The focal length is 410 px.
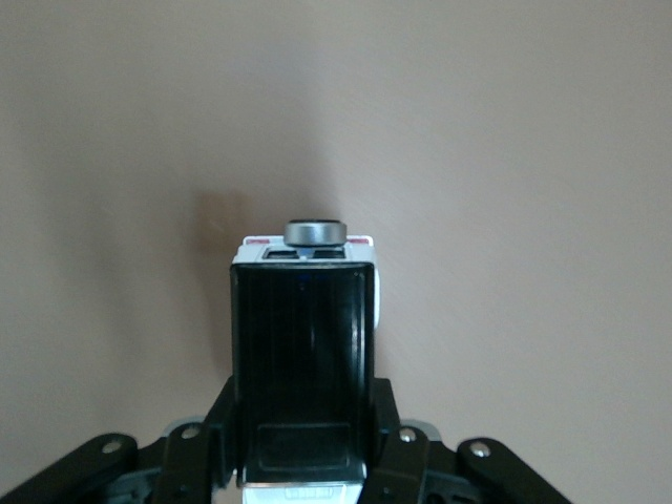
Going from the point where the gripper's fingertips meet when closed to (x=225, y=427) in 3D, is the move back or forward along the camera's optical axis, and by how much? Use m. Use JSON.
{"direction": "back", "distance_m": 0.039}

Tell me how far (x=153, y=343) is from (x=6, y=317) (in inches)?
2.57

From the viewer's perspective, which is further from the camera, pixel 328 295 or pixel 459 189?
pixel 459 189

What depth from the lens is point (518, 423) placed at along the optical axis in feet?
0.681

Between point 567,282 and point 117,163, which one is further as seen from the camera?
point 567,282

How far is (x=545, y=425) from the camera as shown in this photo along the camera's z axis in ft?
0.686

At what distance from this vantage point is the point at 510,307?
0.202 meters

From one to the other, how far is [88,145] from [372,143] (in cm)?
12.7

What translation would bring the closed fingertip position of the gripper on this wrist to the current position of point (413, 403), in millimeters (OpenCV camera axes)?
(48, 15, 38)

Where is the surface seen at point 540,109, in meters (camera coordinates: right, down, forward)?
(0.097, -0.069, 0.194)

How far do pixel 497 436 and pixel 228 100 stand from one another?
0.210 meters

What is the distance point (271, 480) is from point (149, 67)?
6.80 inches

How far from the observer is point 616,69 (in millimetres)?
196

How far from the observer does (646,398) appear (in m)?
0.213

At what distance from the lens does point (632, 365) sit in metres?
0.210

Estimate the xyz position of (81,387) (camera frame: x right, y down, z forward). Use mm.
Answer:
(-120, 63, 187)

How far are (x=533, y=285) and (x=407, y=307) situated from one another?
0.212 feet

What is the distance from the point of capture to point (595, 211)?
0.201 metres

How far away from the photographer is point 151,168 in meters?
0.181

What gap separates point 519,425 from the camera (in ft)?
0.682

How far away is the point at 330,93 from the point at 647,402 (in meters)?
0.227

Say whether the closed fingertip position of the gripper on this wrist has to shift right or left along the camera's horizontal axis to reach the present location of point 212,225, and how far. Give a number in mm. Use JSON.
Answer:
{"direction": "left", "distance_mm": 47}

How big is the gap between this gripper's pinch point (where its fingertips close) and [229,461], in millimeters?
44

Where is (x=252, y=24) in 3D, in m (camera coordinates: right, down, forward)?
(-0.038, -0.102, 0.179)
